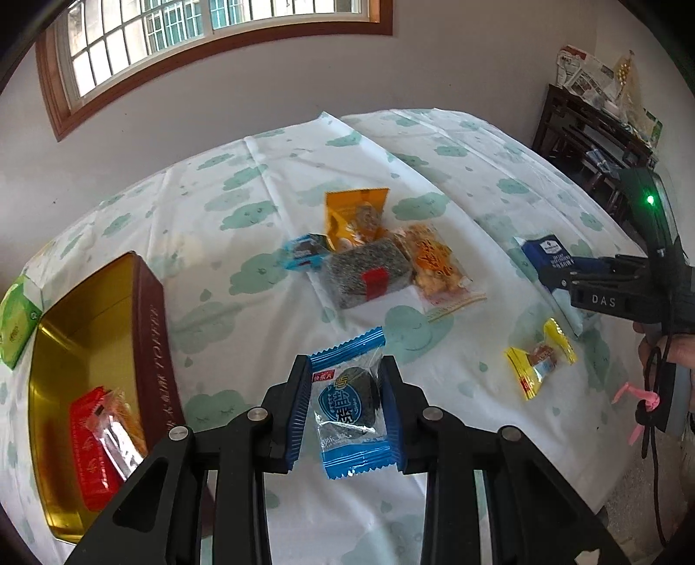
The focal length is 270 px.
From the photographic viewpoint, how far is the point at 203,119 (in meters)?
0.803

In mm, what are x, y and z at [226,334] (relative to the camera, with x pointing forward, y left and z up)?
(193, 93, -31)

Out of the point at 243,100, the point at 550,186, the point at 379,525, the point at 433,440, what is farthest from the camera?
the point at 243,100

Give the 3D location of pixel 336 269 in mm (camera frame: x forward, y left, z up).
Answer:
(192, 7, 19)

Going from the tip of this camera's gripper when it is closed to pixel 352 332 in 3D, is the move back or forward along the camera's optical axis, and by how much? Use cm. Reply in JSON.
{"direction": "forward", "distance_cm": 6.2}

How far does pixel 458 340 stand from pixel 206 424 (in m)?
0.192

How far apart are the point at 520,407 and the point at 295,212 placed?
27.7cm

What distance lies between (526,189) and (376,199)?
276mm

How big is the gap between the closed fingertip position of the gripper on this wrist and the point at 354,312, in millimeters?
75

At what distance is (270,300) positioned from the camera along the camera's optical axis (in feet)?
0.693

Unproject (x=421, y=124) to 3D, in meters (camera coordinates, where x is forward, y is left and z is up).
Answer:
(0.456, -0.157, 0.353)

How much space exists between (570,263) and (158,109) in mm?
1287

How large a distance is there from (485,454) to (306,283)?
0.609ft

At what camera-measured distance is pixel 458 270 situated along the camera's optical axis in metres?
0.202

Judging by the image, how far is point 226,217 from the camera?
0.924ft

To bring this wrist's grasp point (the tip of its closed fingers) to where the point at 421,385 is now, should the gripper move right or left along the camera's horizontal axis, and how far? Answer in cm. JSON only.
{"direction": "right", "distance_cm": 5.1}

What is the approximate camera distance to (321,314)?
202 mm

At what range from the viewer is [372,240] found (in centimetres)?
21.6

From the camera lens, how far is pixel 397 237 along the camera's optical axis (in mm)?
226

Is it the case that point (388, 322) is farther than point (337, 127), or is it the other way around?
point (337, 127)

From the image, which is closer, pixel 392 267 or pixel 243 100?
pixel 392 267

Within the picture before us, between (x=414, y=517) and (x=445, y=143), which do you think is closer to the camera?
(x=414, y=517)

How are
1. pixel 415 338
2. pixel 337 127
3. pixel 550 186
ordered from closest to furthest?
pixel 415 338
pixel 550 186
pixel 337 127

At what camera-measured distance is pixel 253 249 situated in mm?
247

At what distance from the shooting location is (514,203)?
11.43 inches

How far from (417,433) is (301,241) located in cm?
17.4

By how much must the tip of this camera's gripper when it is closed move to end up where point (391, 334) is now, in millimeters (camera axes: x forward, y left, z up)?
(60, -33, 6)
